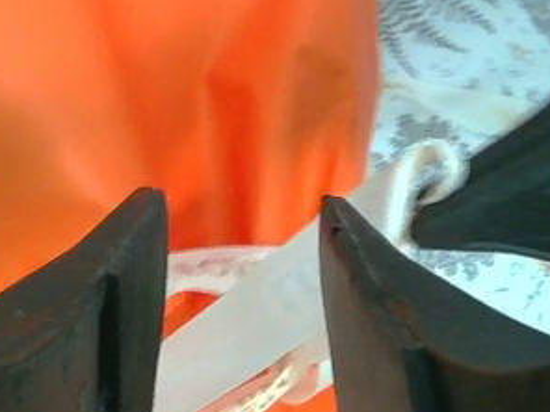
| 3D dist the point at (x=526, y=179) to the point at (x=183, y=180) | 14.9 centimetres |
| 3D dist the point at (x=333, y=411) to the point at (x=233, y=309) | 8.6 centimetres |
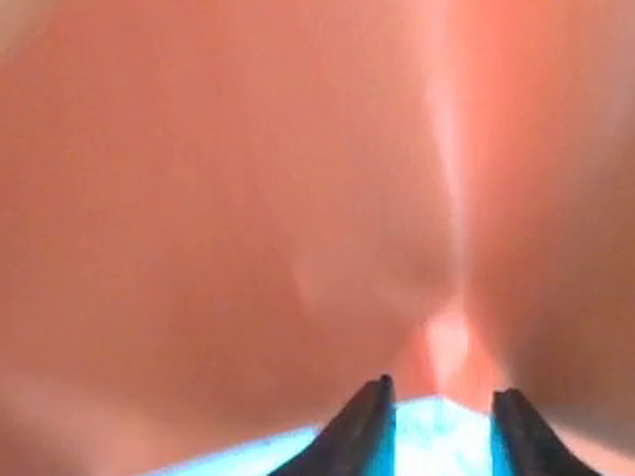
| 3D dist the point at (x=621, y=76) to the point at (x=478, y=78) | 2.3 centimetres |
| 3D dist the point at (x=535, y=265) to the point at (x=395, y=74) | 4.0 centimetres |
